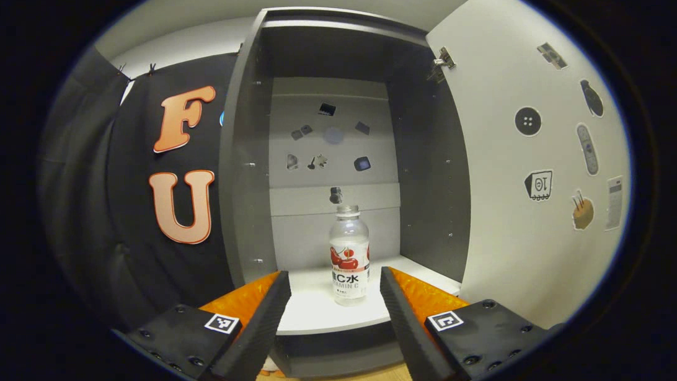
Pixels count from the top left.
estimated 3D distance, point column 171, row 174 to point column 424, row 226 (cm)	94.1
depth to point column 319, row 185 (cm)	58.2
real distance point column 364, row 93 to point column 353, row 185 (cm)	36.7
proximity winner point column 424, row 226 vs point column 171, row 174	point column 424, row 226
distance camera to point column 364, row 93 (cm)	61.5
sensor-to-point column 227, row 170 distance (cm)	20.7
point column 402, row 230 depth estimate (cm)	60.8
